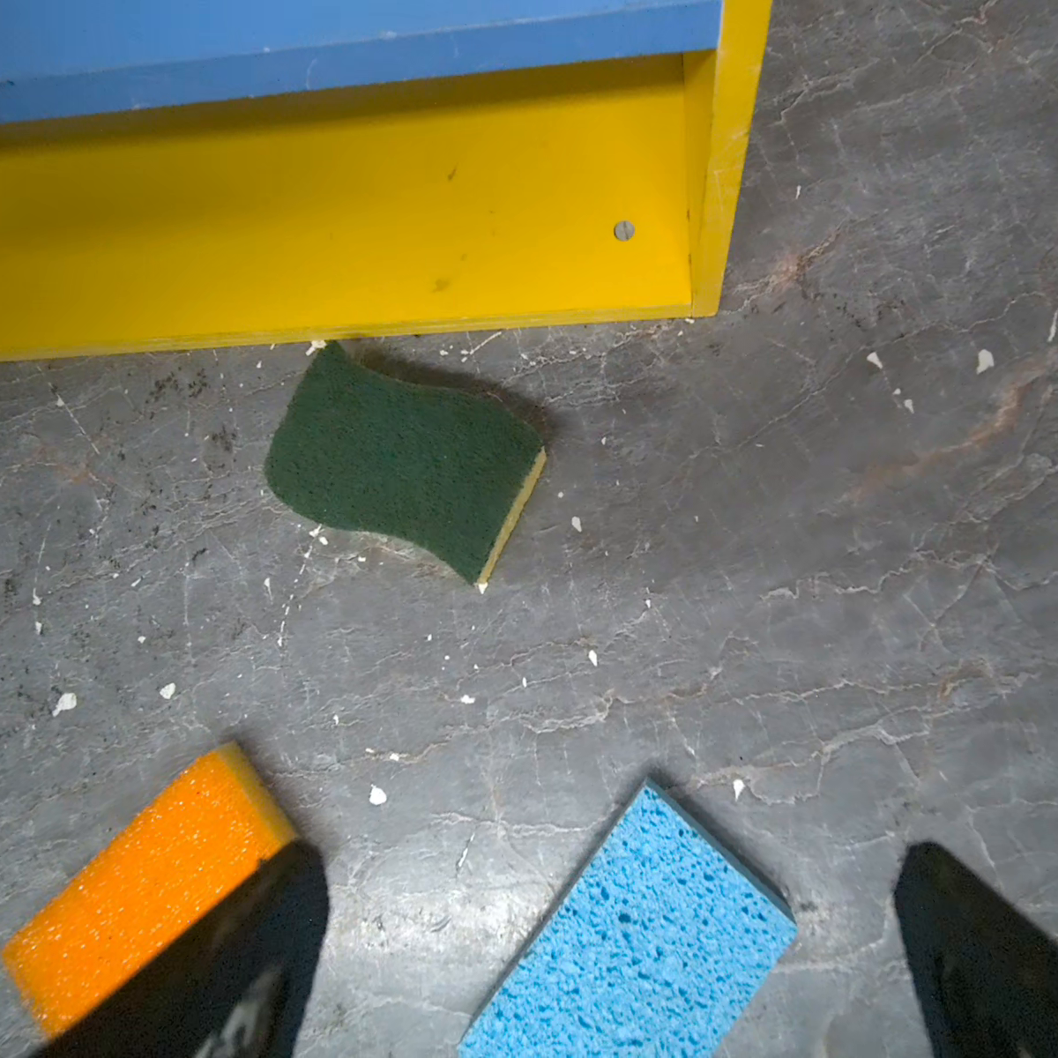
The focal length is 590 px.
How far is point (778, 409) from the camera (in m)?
0.271
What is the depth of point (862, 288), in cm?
27.5
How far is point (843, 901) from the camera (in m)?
0.241
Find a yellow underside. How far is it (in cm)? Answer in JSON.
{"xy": [418, 207], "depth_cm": 28.9}
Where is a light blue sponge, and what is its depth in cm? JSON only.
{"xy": [642, 972], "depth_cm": 22.8}
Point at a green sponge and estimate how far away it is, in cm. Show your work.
Pixel: (395, 457)
Edge pixels: (285, 414), (522, 507)
Span in pixels = √((522 - 285)² + (507 - 414)²) = 255 px
Actual span ≈ 11.5 cm
Distance = focal length · actual span / span in pixels = 590 · 11.5 / 255 = 26.6 cm
